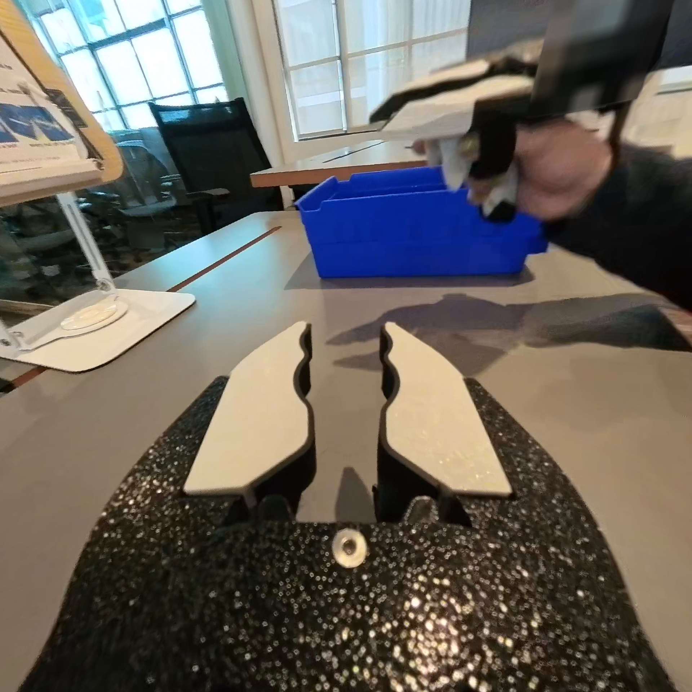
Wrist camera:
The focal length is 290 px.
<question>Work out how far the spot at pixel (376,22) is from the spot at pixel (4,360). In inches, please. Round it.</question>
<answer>Around 170 in.</answer>
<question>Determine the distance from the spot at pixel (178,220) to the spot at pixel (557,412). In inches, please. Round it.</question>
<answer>Estimated: 145 in.</answer>
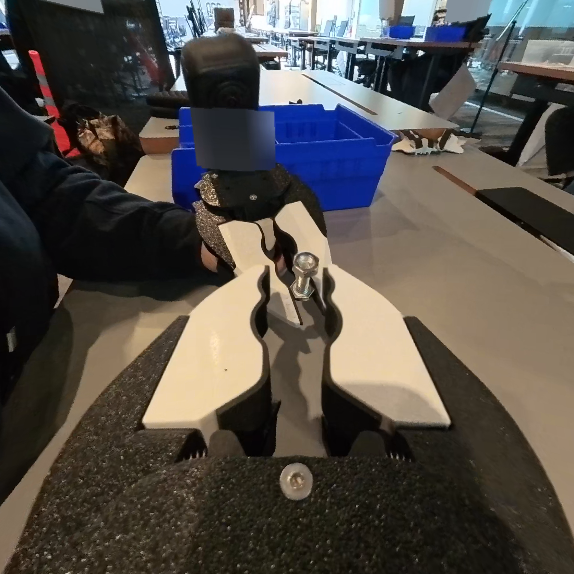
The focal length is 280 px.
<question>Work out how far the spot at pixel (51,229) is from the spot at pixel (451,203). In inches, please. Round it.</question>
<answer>Around 21 in.</answer>
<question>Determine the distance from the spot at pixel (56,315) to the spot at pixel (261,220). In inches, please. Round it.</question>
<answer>Estimated: 9 in.</answer>
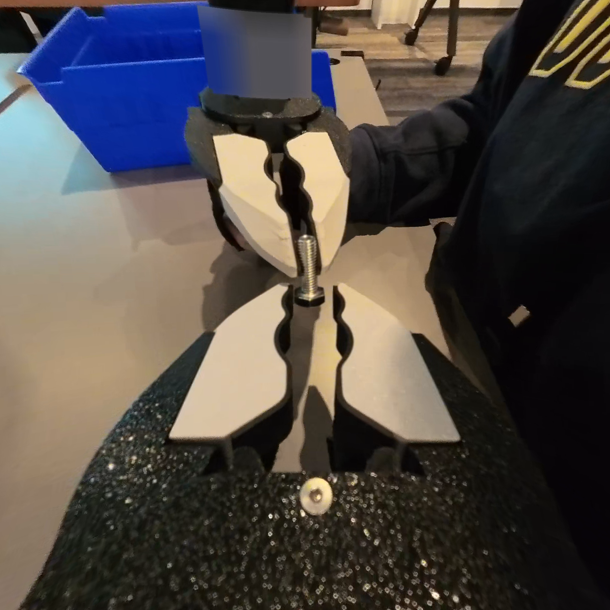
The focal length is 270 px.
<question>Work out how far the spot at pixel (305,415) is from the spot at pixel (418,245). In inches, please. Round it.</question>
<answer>Around 8 in.</answer>
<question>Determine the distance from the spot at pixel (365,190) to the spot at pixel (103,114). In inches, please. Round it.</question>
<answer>Estimated: 11 in.</answer>
